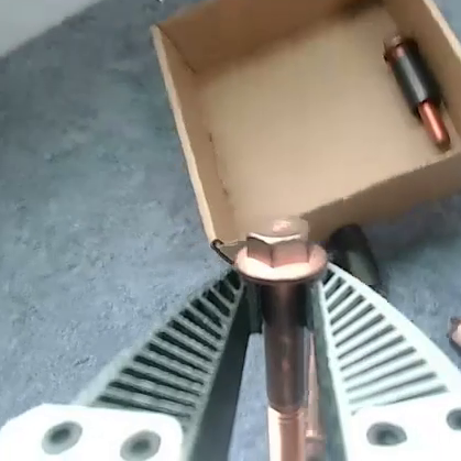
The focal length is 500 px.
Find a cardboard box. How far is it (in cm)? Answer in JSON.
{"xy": [296, 124], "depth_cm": 31.4}
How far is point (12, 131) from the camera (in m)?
0.372
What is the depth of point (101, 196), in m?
0.331
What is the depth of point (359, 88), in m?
0.313
